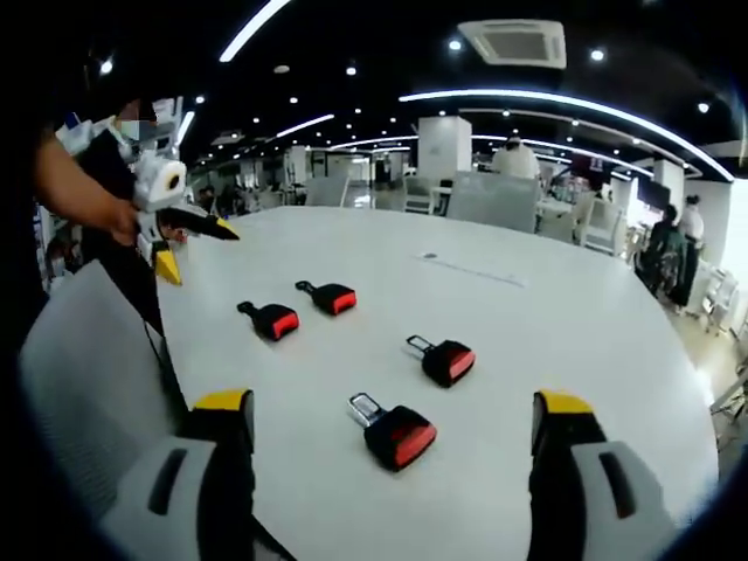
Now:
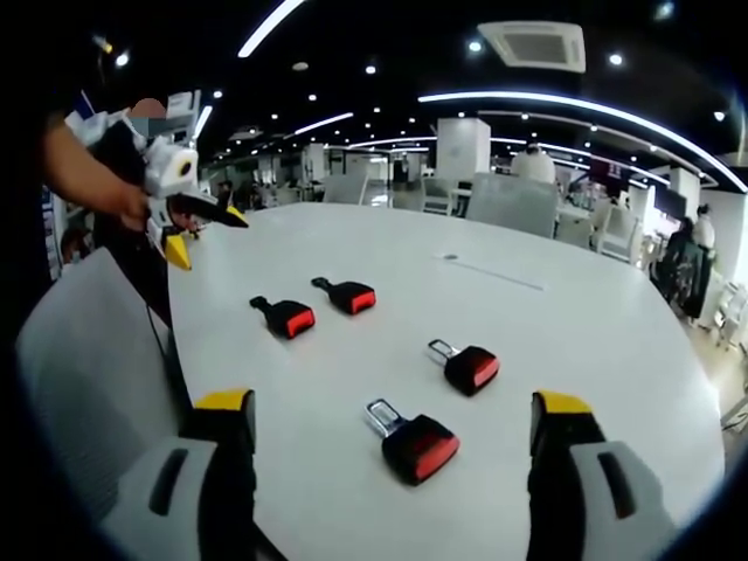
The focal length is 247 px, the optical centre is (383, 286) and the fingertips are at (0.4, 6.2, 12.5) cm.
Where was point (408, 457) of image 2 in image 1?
[389, 445]
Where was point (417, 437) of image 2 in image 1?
[396, 426]
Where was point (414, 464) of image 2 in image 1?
[394, 451]
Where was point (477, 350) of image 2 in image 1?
[453, 344]
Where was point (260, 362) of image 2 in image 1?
[249, 364]
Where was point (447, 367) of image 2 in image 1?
[424, 361]
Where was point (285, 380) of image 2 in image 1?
[274, 379]
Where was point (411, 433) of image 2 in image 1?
[391, 422]
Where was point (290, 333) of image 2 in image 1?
[276, 335]
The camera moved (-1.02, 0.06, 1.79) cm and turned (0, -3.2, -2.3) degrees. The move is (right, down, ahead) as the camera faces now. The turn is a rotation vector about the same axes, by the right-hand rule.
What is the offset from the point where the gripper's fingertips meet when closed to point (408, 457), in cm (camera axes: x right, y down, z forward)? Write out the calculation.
Match in image 1: (389, 445)
Lens distortion: too large to triangulate
Estimated depth: about 14.8 cm
Right of the camera: about 1.8 cm
Down from the camera: about 12.5 cm
From the fingertips = (right, down, depth) - fingertips = (1.8, 12.5, 14.8) - (0.4, 6.2, 12.5) = (1.4, 6.3, 2.3) cm
Between the fingers? no
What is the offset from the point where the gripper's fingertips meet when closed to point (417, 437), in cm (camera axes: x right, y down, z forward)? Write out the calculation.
Match in image 1: (396, 426)
Lens distortion: too large to triangulate
Estimated depth: about 16.1 cm
Right of the camera: about 2.6 cm
Down from the camera: about 11.5 cm
From the fingertips = (right, down, depth) - fingertips = (2.6, 11.5, 16.1) - (0.4, 6.2, 12.5) = (2.2, 5.3, 3.6) cm
Between the fingers? no
